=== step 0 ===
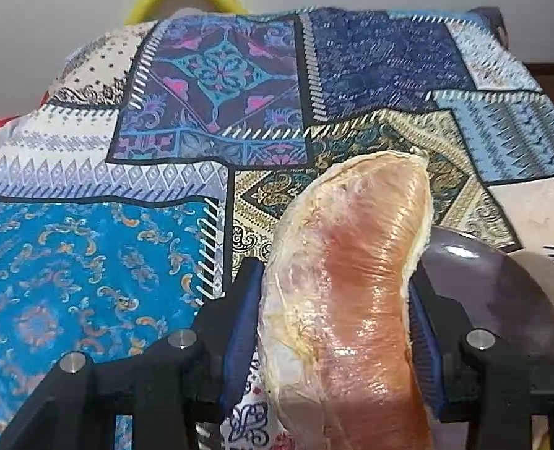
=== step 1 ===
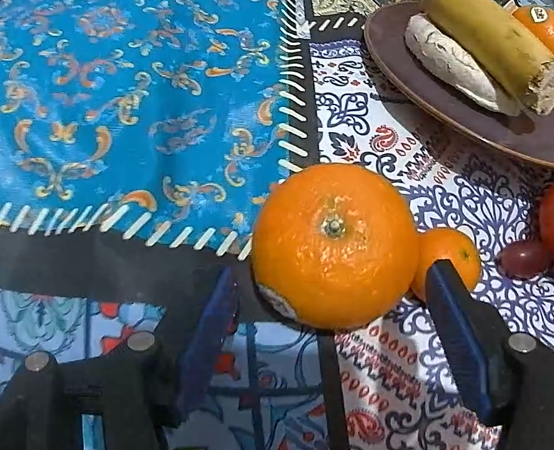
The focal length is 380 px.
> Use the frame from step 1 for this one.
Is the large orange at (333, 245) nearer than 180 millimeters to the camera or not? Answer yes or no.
yes
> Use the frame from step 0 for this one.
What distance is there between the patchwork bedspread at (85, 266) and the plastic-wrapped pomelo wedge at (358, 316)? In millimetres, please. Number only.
236
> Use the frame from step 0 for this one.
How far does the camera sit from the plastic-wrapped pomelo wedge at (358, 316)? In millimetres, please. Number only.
96
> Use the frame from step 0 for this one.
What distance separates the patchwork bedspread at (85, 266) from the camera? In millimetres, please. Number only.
263
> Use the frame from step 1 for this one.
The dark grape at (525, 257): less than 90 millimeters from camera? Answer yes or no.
no
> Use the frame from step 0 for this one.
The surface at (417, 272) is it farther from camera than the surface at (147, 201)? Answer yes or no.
no
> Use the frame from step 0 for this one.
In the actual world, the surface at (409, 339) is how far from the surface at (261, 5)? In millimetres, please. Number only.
1222
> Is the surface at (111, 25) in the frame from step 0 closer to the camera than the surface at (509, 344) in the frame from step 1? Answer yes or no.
no
